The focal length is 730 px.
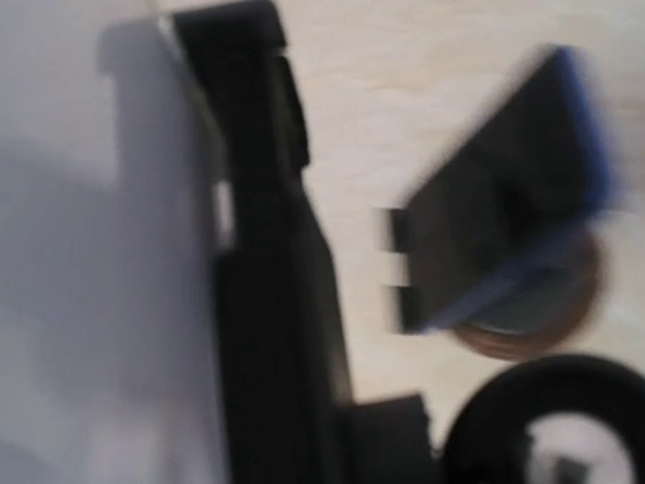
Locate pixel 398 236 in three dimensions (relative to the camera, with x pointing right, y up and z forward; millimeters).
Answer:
(38, 3, 365)

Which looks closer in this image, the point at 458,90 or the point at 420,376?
the point at 420,376

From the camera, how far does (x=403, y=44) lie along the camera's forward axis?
0.45 metres

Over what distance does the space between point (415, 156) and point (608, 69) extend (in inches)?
4.81

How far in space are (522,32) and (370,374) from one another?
0.728ft

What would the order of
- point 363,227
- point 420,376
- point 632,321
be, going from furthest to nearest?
point 363,227, point 420,376, point 632,321

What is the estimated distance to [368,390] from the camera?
37.5 centimetres

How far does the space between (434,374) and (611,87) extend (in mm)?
188

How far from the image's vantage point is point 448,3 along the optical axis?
447 millimetres

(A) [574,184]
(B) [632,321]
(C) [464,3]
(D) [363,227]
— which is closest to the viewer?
(A) [574,184]

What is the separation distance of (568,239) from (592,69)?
0.19 m

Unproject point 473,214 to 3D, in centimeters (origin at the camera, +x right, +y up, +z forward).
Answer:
(6.3, 1.1, 30.3)

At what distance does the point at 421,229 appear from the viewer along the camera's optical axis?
13.58 inches

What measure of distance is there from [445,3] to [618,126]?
13.9 centimetres

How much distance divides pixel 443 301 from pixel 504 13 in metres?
0.21

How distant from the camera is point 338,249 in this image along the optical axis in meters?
0.41

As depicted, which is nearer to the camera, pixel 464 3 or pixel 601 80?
pixel 601 80

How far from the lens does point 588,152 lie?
9.23 inches

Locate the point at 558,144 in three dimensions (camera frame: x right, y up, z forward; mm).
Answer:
(84, 34, 250)

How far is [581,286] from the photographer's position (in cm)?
35.0

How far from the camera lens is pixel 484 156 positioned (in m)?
0.30

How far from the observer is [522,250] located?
0.27 metres

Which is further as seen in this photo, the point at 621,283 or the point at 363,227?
the point at 363,227
